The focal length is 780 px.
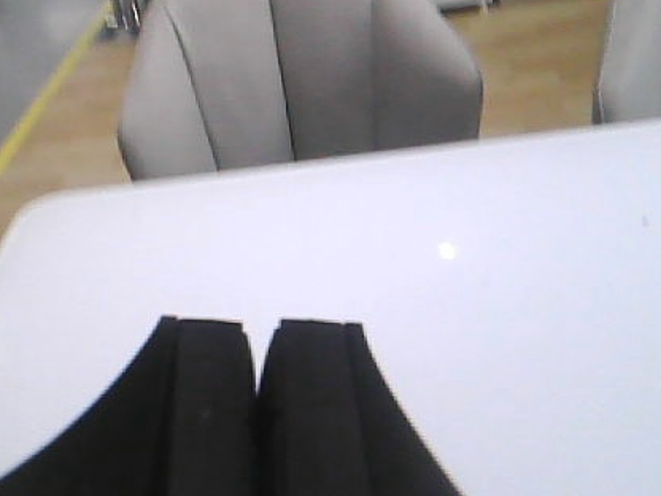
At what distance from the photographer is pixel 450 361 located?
0.603 m

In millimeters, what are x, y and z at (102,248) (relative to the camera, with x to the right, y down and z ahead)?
(-233, 1, 782)

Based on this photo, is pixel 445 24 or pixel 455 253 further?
pixel 445 24

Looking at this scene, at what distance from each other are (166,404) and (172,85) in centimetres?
102.0

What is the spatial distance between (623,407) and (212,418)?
1.692ft

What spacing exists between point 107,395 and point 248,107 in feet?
3.504

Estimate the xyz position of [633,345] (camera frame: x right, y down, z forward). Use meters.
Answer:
(0.219, 0.070, 0.599)

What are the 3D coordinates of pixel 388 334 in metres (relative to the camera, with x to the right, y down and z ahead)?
(0.046, 0.069, 0.634)

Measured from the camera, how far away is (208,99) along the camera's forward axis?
3.622 ft

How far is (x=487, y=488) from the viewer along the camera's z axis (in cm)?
51.0

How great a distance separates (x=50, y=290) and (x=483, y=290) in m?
0.402

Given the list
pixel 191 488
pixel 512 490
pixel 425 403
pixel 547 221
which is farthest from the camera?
pixel 547 221

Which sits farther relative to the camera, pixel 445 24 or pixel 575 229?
pixel 445 24

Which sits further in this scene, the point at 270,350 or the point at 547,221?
the point at 547,221

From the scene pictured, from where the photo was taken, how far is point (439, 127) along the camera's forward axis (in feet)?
3.566

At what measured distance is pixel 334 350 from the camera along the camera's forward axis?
10.6 centimetres

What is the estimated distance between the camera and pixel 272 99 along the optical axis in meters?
1.147

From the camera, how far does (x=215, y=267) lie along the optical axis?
735mm

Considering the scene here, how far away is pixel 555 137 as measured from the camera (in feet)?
2.832

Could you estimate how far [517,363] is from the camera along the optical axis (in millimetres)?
595

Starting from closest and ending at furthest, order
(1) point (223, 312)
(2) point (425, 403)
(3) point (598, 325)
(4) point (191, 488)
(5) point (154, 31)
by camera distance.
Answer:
(4) point (191, 488) → (2) point (425, 403) → (3) point (598, 325) → (1) point (223, 312) → (5) point (154, 31)

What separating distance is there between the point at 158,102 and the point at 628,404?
719mm

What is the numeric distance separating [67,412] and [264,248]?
0.242m
